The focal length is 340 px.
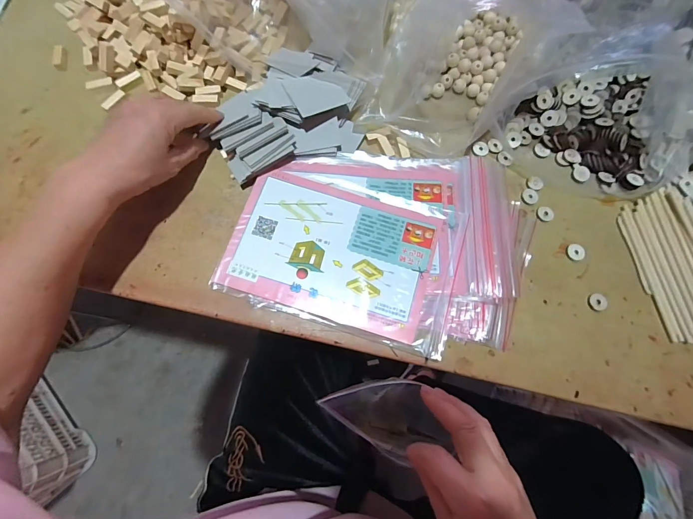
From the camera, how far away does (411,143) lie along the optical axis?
0.409 meters

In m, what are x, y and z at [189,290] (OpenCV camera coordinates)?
(-0.163, 0.032, 0.349)

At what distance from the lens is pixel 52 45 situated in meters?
0.413

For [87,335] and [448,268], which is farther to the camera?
[87,335]

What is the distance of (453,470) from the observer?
0.254 m

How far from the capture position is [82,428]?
954 mm

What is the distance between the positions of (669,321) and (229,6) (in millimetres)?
616

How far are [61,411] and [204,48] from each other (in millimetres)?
1070

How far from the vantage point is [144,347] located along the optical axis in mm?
1024

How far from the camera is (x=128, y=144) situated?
300 millimetres

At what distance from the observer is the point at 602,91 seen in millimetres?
412

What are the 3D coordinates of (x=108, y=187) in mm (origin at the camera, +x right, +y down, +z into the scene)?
(-204, -61, 288)

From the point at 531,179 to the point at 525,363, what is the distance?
214mm

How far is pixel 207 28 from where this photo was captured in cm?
40.3

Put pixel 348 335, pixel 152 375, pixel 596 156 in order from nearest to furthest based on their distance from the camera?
pixel 348 335
pixel 596 156
pixel 152 375

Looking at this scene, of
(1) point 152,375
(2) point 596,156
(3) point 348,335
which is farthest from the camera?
(1) point 152,375

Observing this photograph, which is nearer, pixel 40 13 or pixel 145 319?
pixel 40 13

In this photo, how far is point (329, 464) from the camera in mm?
421

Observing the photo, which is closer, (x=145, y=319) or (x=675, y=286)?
(x=675, y=286)

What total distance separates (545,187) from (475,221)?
0.116 m

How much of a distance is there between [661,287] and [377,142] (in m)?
0.353

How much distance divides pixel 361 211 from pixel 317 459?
0.311 meters

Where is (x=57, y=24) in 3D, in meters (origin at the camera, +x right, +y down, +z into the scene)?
(-0.362, -0.295, 0.422)
